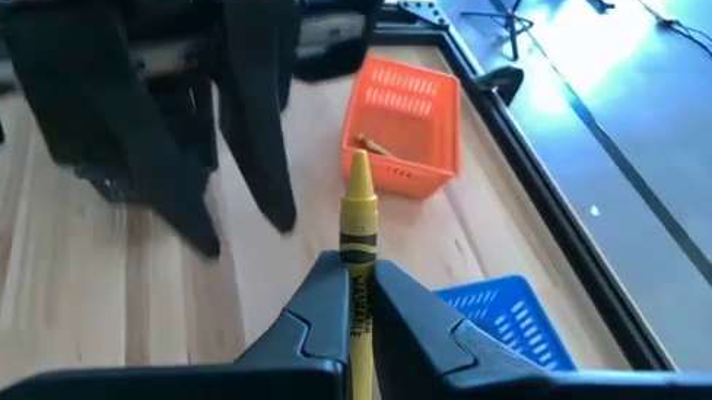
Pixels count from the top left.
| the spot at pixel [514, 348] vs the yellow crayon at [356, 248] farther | the spot at pixel [514, 348] |
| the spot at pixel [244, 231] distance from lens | 42.1 cm |
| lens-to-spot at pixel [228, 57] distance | 15.2 cm |
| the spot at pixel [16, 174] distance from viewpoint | 40.5 cm |
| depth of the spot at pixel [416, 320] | 7.5 cm |
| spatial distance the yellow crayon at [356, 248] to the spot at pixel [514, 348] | 33.5 cm |
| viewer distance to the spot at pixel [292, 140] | 50.1 cm |
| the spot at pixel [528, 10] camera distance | 264.5 cm |
